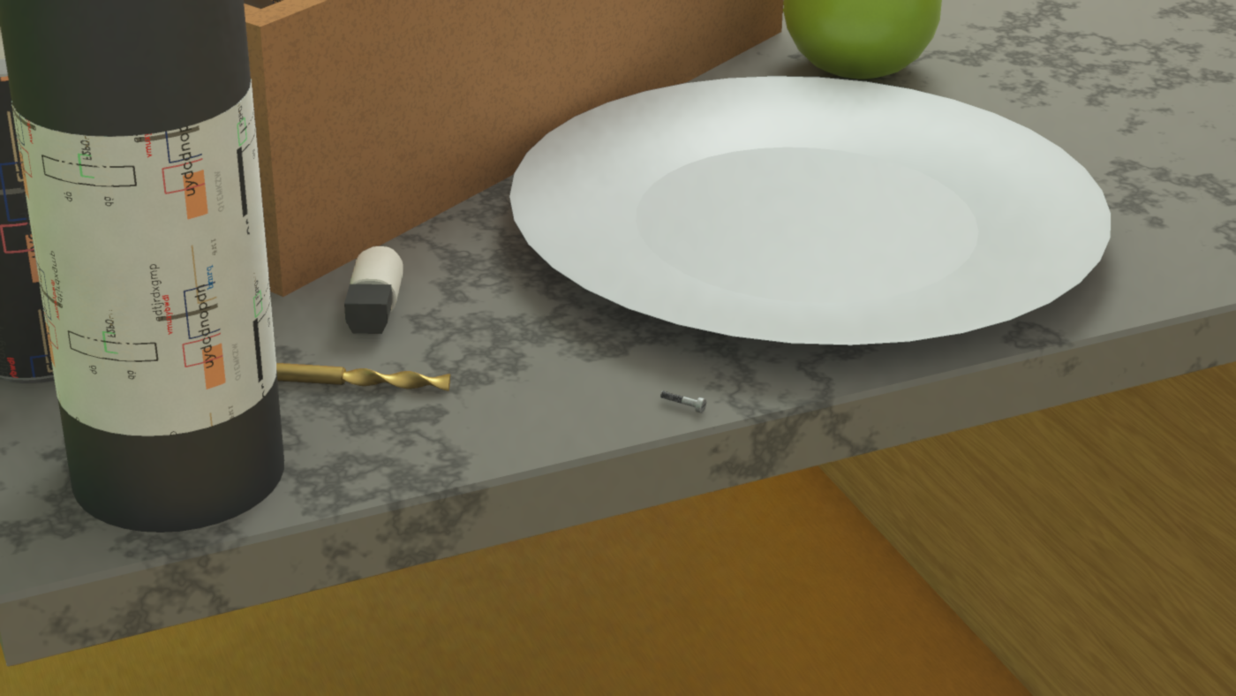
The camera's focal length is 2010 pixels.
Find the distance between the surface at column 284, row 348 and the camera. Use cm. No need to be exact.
Approximately 80 centimeters
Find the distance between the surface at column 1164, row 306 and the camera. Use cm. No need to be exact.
Approximately 84 centimeters
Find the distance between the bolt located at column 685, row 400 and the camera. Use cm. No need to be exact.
Approximately 77 centimeters
